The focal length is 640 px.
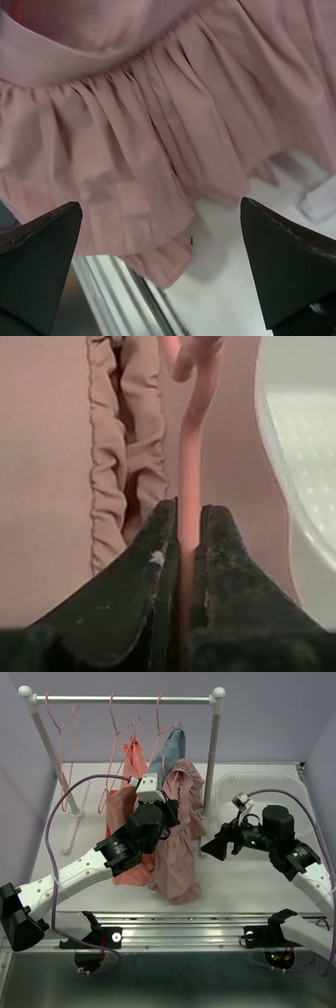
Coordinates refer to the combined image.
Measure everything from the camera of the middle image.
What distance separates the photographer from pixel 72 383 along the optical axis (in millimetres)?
205

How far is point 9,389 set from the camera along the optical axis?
192 mm

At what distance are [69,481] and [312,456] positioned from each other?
16.76 inches

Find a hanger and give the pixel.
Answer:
(190, 439)

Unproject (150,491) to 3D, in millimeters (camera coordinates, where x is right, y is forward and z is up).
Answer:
(-5, 207, 4)

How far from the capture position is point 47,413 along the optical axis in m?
0.199

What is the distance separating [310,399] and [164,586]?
0.547 metres

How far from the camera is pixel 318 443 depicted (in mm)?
598

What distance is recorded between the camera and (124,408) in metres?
0.216

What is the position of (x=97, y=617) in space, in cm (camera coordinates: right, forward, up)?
(-0.9, 8.4, -1.4)

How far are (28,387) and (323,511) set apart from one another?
1.362 ft

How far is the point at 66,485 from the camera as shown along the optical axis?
197 millimetres

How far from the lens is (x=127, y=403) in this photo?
0.702ft

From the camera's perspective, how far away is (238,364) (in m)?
0.201

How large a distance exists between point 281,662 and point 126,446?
0.182 metres
